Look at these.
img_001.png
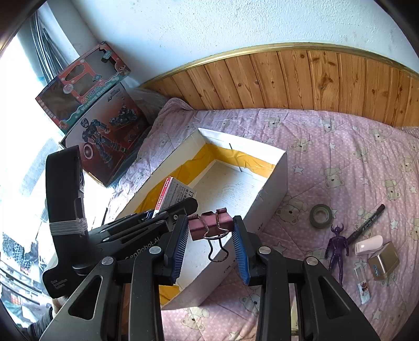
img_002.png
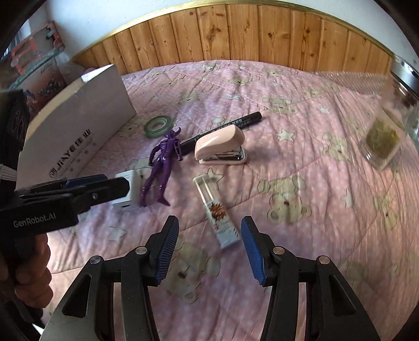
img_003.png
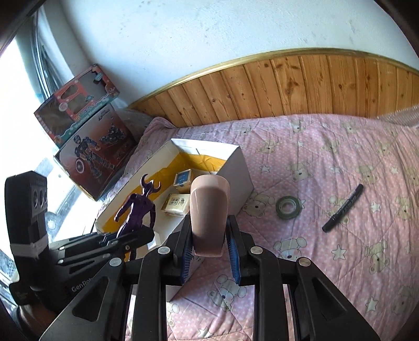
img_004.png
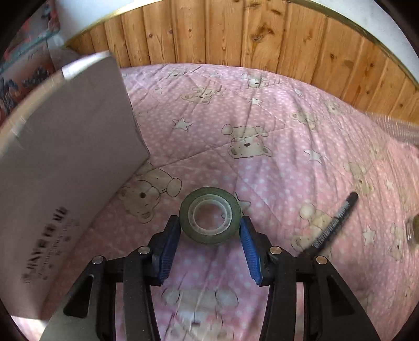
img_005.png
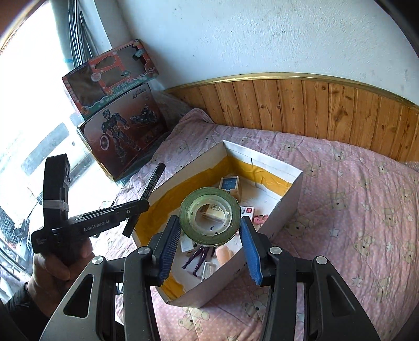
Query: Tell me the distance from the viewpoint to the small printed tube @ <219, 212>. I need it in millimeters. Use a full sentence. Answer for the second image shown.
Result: The small printed tube @ <219, 212> has a depth from the camera of 148 mm.
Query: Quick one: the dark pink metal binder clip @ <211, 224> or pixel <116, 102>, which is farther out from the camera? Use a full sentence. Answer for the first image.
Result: Out of pixel <116, 102> and the dark pink metal binder clip @ <211, 224>, the one further from the camera is pixel <116, 102>.
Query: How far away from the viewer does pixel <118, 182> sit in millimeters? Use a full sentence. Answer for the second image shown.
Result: Pixel <118, 182> is at a depth of 126 mm.
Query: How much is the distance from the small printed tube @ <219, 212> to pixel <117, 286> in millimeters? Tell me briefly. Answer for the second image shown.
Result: Straight-line distance, the small printed tube @ <219, 212> to pixel <117, 286>: 127 mm.
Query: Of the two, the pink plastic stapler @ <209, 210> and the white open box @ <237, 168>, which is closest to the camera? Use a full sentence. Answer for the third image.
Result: Between the pink plastic stapler @ <209, 210> and the white open box @ <237, 168>, the one that comes first in depth is the pink plastic stapler.
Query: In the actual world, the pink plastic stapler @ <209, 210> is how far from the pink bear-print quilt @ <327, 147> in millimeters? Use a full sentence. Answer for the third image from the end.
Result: A straight line from the pink plastic stapler @ <209, 210> to the pink bear-print quilt @ <327, 147> would be 388 mm long.
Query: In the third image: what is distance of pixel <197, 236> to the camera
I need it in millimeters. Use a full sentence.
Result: Pixel <197, 236> sits 99 mm from the camera.
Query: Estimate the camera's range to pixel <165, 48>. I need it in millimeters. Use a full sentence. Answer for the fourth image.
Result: Seen from the camera, pixel <165, 48> lies at a depth of 328 mm.
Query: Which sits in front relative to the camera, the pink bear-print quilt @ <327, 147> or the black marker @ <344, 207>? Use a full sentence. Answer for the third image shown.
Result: Comparing how far the pink bear-print quilt @ <327, 147> and the black marker @ <344, 207> are from the camera, the nearer is the black marker.
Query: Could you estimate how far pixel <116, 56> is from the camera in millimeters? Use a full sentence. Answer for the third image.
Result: Relative to the camera, pixel <116, 56> sits at a depth of 537 mm.
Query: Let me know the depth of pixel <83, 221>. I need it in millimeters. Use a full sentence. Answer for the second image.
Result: Pixel <83, 221> is at a depth of 166 mm.
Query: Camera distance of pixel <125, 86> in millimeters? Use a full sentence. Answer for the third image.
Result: The camera's distance to pixel <125, 86> comes out to 691 mm.
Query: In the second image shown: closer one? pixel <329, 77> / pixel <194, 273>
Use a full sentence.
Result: Of pixel <329, 77> and pixel <194, 273>, nearest the camera position is pixel <194, 273>.
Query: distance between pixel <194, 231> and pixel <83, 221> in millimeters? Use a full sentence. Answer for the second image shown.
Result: The direct distance between pixel <194, 231> and pixel <83, 221> works out to 158 mm.
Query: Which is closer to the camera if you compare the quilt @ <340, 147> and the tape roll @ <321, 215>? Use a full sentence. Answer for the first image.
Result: Of the quilt @ <340, 147> and the tape roll @ <321, 215>, the one in front from the camera's view is the tape roll.
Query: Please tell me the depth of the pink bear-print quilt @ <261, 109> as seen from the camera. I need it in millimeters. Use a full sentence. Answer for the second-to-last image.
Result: The distance from the camera to the pink bear-print quilt @ <261, 109> is 221 mm.
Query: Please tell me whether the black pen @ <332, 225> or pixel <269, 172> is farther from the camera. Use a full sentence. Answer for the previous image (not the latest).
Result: Between the black pen @ <332, 225> and pixel <269, 172>, the one lying at greater depth is pixel <269, 172>.
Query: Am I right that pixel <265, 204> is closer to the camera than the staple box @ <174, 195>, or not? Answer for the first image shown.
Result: no
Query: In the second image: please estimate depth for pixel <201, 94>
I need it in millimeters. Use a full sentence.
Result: Relative to the camera, pixel <201, 94> sits at a depth of 294 mm.
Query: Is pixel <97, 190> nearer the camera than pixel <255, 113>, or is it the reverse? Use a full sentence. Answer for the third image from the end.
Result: Between pixel <97, 190> and pixel <255, 113>, the one more in the foreground is pixel <255, 113>.
